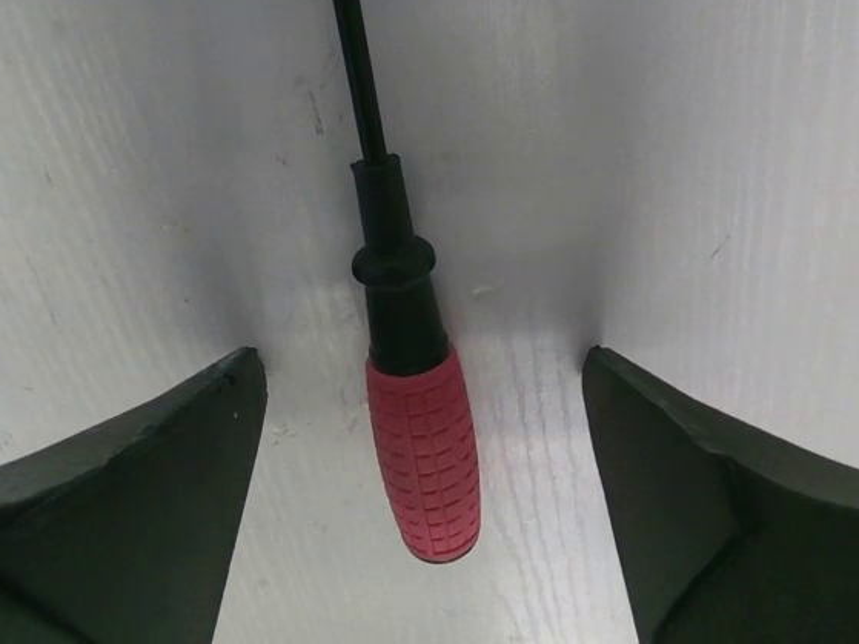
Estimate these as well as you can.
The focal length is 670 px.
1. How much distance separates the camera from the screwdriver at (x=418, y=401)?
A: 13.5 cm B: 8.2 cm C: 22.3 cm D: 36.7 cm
A
